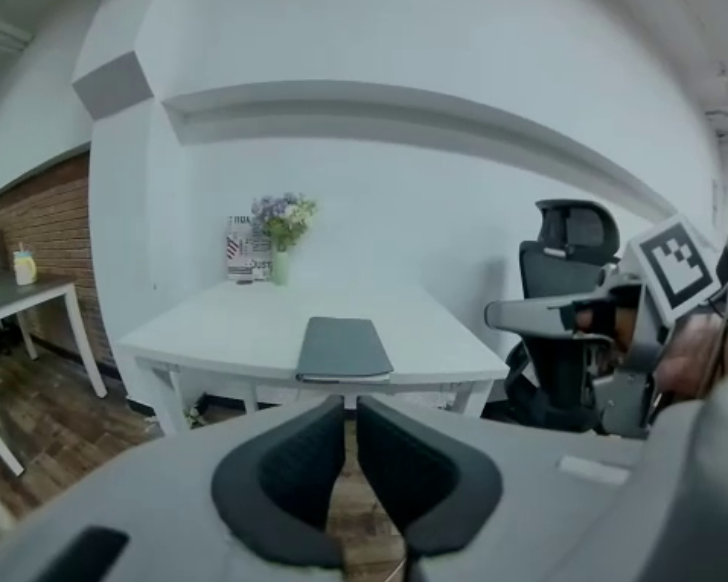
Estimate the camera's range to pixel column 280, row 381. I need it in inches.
13.7 in, roughly.
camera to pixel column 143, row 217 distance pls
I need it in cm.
That's 61.4 cm.
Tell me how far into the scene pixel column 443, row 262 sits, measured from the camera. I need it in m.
It's about 0.956 m away.
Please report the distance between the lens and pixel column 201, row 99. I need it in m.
Around 0.589 m.
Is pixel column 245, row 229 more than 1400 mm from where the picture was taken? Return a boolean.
False
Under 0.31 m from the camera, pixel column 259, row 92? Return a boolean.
False
